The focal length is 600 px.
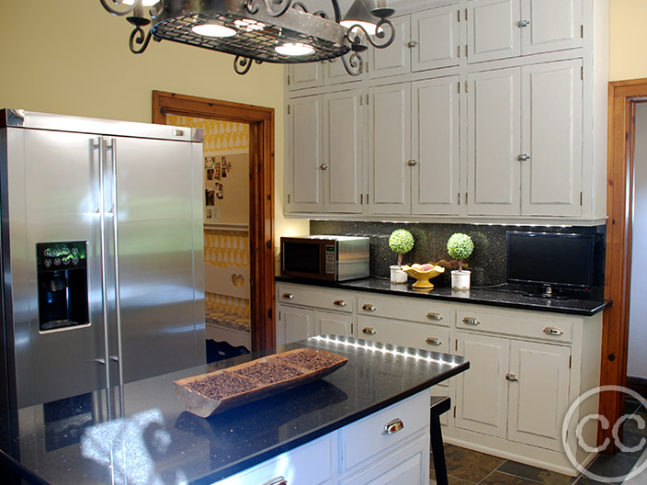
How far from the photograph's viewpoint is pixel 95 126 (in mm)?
2770

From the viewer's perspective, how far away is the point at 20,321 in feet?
8.40

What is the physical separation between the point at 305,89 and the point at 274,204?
2.91 ft

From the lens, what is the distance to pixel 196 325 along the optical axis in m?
3.26

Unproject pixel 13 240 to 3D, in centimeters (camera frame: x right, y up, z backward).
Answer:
(-129, 1, -253)

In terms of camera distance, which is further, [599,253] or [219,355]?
[219,355]

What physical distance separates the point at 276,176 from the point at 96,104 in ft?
4.88

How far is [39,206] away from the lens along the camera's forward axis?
2.60 metres

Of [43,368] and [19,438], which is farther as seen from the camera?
[43,368]

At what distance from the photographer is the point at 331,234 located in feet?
15.8

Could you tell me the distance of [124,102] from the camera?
3.60 m

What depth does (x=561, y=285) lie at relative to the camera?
11.4 ft

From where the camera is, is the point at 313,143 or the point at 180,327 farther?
the point at 313,143

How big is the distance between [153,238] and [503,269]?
2177mm

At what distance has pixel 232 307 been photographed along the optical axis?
5.42 metres

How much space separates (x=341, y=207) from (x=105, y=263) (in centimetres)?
193

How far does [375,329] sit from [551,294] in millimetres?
1107

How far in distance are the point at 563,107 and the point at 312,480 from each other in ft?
8.39

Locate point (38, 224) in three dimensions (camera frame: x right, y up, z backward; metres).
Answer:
(-1.22, 0.08, -2.60)

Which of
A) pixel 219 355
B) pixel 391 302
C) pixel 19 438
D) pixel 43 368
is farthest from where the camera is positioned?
pixel 219 355

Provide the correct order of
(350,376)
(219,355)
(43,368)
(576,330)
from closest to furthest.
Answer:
(350,376), (43,368), (576,330), (219,355)

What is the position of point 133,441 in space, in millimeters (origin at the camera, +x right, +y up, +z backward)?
(-498, -522, -1591)

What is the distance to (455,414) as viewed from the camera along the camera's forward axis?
12.0 feet
